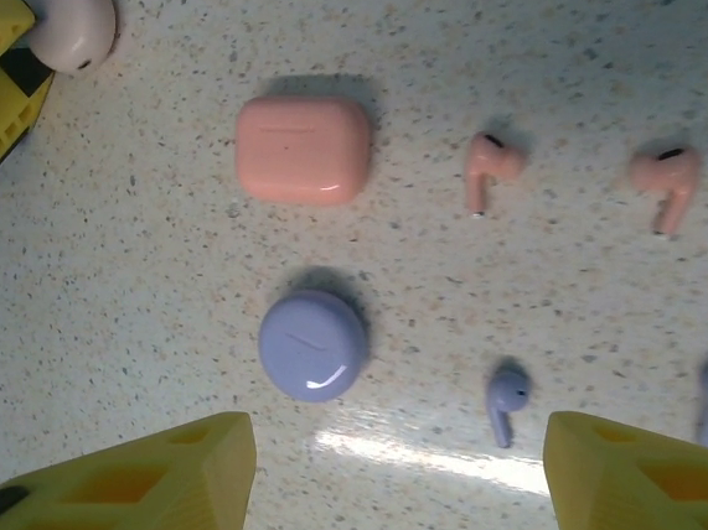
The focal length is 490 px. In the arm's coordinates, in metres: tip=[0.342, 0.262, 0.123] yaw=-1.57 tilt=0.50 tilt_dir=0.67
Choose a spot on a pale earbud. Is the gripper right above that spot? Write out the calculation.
Pale earbud: at (508, 386)
Where the gripper would land: (485, 322)
Offset right in the picture ≈ 0.011 m
Offset up in the picture ≈ -0.024 m
Picture right, in the arm's axes = (cos(yaw), sin(yaw)) = (cos(-1.57), sin(-1.57)) = (0.001, -1.000)
Picture up, in the arm's axes = (-sin(yaw), cos(yaw)) = (1.000, 0.001)
Move = offset right × picture right + offset up × picture up = 0.011 × (0.001, -1.000) + (-0.024) × (1.000, 0.001) = (-0.024, -0.011) m
New position = tip + move = (0.342, 0.262) + (-0.024, -0.011) = (0.318, 0.251) m
Length of the move = √((-0.024)² + (-0.011)²) = 0.026 m
Lined up (within 0.02 m)? 0.026 ≥ 0.02, so no
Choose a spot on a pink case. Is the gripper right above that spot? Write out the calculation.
Pink case: at (303, 146)
Where the gripper would land: (485, 322)
Offset right in the picture ≈ -0.069 m
Offset up in the picture ≈ 0.071 m
Picture right, in the arm's axes = (cos(yaw), sin(yaw)) = (cos(-1.57), sin(-1.57)) = (0.001, -1.000)
Picture up, in the arm's axes = (-sin(yaw), cos(yaw)) = (1.000, 0.001)
Move = offset right × picture right + offset up × picture up = -0.069 × (0.001, -1.000) + 0.071 × (1.000, 0.001) = (0.071, 0.069) m
New position = tip + move = (0.342, 0.262) + (0.071, 0.069) = (0.413, 0.331) m
Length of the move = √(0.071² + 0.069²) = 0.099 m
Lined up (within 0.02 m)? 0.099 ≥ 0.02, so no
